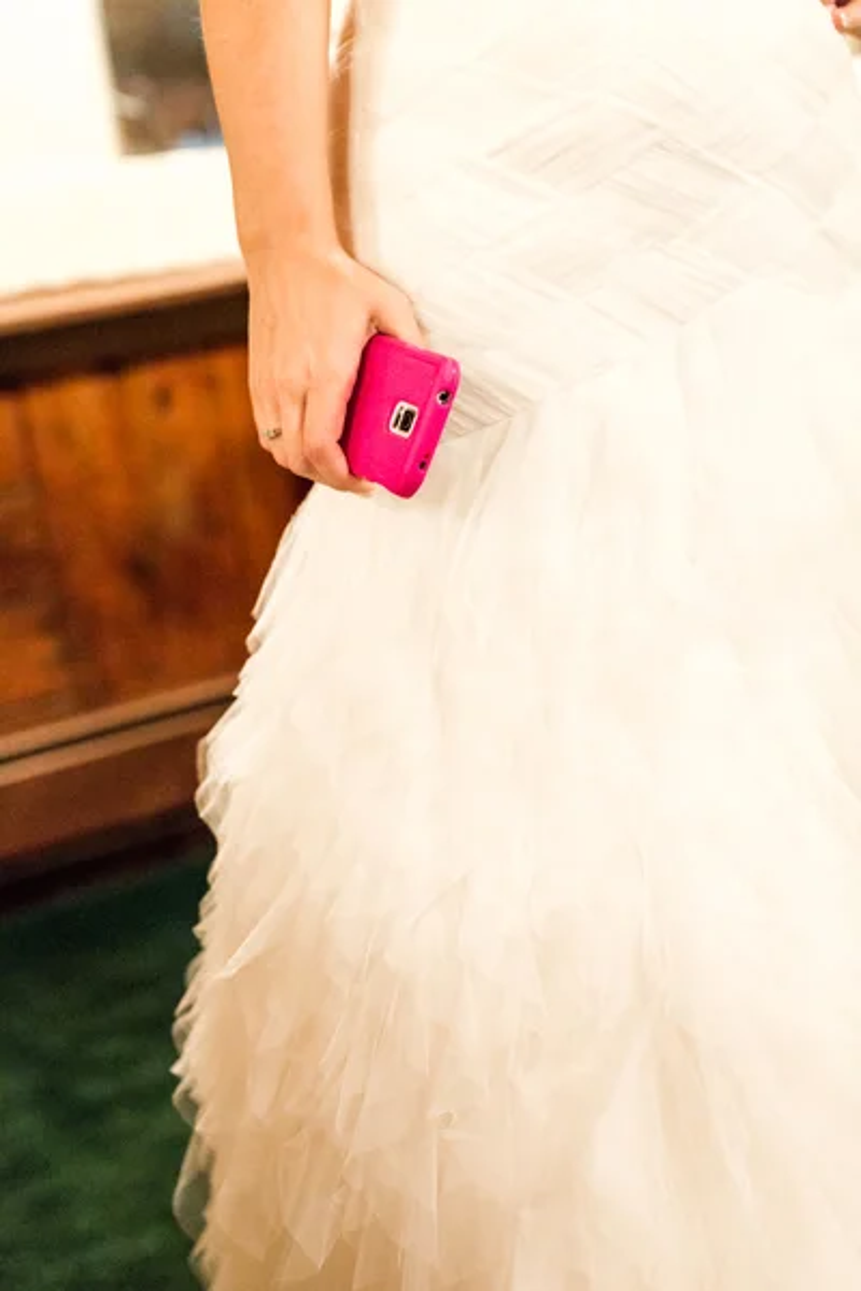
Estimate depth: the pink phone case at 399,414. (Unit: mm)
946 millimetres

